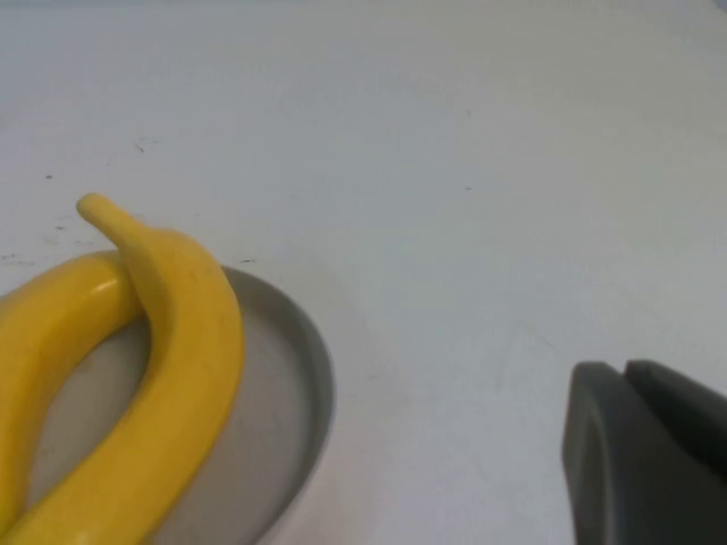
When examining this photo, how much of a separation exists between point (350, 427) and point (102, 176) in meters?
0.239

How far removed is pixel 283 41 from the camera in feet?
1.832

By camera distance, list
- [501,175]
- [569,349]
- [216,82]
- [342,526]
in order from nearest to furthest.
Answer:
[342,526] < [569,349] < [501,175] < [216,82]

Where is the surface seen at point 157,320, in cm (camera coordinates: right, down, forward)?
(-7.4, 1.2, 25.2)

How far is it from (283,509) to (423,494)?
1.91 inches

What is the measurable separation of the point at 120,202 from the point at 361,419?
0.204m

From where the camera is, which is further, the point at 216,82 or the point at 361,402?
the point at 216,82

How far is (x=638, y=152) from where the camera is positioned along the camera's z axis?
1.342 feet

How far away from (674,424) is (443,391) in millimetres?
185

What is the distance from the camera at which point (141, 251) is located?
0.272 m

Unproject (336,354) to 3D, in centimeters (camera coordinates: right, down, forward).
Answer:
(-1.0, 2.9, 29.4)

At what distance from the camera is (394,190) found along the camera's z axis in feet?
1.274

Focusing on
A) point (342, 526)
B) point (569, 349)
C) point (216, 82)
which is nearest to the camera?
point (342, 526)

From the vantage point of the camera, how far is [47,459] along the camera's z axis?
0.826ft

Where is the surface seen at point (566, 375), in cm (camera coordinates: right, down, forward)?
(8.3, 3.6, 28.0)

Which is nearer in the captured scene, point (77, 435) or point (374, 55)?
point (77, 435)

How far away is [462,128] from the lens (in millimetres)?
438

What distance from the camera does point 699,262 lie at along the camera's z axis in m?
0.331

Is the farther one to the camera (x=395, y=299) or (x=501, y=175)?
(x=501, y=175)

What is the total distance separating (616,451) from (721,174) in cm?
35.7

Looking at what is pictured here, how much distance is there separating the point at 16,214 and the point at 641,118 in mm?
376

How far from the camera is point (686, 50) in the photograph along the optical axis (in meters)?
0.518

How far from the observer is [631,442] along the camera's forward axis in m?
0.088
